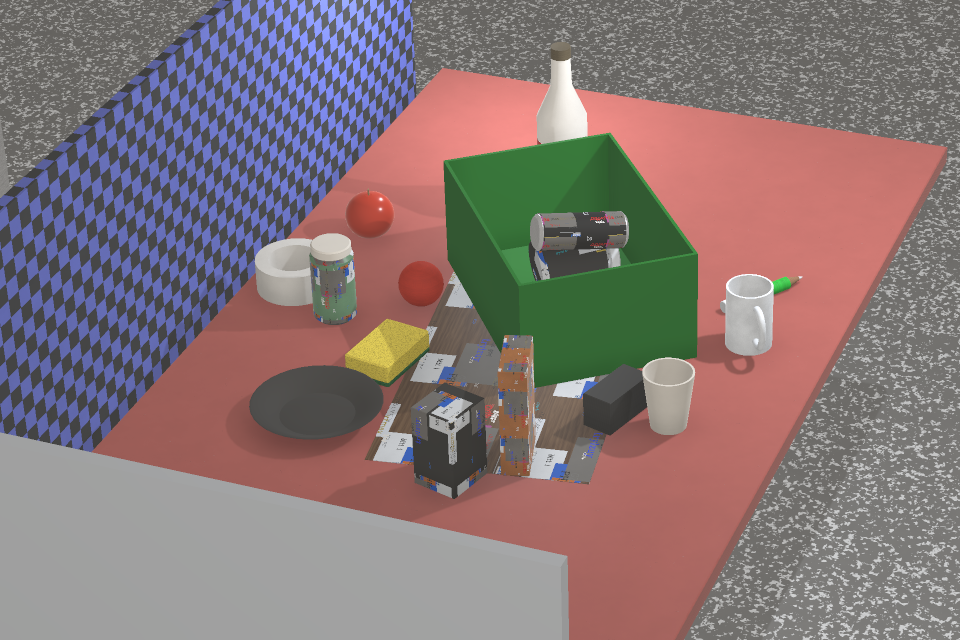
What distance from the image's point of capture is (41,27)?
261.97 inches

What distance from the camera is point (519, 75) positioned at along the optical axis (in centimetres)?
635.8

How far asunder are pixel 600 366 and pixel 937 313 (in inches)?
66.52

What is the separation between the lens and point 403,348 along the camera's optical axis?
392.5 cm

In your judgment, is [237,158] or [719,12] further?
[719,12]

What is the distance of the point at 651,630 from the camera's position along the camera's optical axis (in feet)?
11.223

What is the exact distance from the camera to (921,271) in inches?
219.12

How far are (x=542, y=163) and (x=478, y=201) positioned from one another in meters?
0.111

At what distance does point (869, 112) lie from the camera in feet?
20.178

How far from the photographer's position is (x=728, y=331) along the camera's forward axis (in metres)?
3.946

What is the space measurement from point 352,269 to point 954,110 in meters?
2.489

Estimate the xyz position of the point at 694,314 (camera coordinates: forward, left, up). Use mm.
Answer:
(3905, -301, 8)

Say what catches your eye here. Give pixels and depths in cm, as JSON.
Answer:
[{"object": "ball", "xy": [420, 283], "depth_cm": 404.2}, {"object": "block", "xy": [614, 400], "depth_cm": 376.3}]

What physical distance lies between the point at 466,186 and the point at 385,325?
284 millimetres

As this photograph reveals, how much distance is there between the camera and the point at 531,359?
3685mm

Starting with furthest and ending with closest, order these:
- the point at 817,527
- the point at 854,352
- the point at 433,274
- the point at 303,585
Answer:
the point at 854,352 → the point at 817,527 → the point at 433,274 → the point at 303,585

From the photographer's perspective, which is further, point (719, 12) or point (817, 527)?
point (719, 12)

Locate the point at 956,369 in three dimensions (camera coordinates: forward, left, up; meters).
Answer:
(5.257, -0.900, -0.093)
